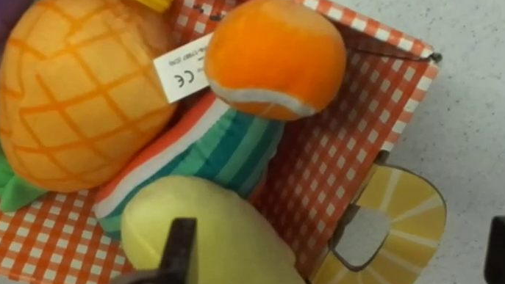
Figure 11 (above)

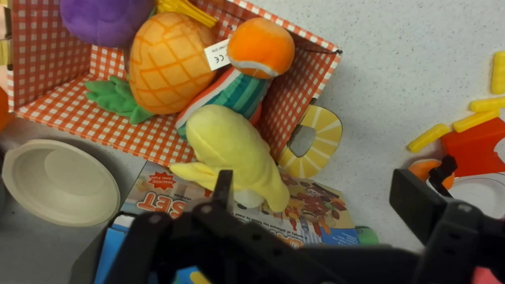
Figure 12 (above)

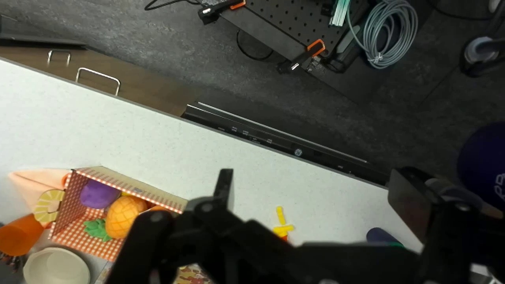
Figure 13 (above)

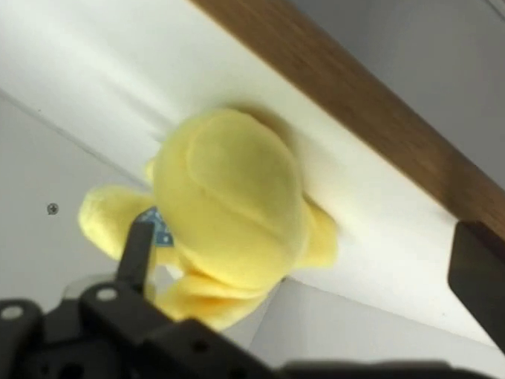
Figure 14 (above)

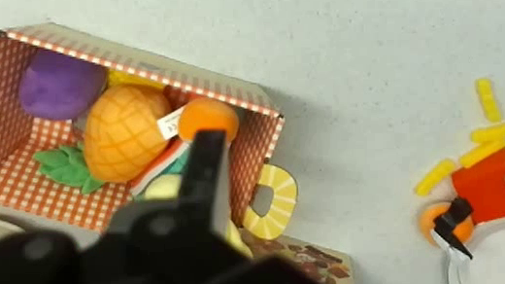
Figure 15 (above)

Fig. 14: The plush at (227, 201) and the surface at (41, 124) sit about 10.6 inches from each other.
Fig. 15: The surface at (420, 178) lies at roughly 31.3 inches from the camera.
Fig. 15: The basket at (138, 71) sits 25.2 inches from the camera.
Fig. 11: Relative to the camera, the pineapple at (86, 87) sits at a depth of 8.5 inches.
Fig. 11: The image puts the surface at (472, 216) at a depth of 14.7 inches.
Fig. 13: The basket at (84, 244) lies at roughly 25.9 inches from the camera.
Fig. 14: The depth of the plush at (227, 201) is 6.7 inches.
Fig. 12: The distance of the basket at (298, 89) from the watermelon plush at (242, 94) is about 2.5 inches.
